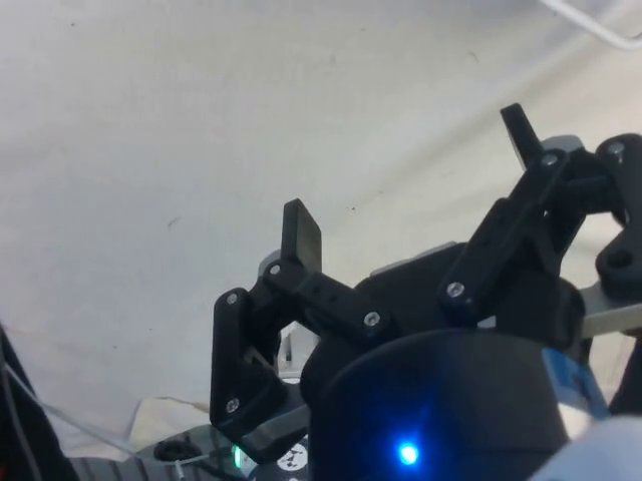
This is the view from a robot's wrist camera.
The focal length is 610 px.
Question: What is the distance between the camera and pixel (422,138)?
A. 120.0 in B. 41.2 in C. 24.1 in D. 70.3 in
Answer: C

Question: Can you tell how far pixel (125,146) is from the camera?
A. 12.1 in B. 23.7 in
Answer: B

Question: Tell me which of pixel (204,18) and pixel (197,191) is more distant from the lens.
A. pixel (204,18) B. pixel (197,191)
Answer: B

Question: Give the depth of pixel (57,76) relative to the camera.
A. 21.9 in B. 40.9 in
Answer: A

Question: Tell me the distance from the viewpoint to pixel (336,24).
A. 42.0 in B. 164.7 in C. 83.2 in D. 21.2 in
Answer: D

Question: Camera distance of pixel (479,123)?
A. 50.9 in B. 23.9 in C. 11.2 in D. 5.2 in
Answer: B

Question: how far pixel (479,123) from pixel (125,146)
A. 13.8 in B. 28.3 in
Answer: A

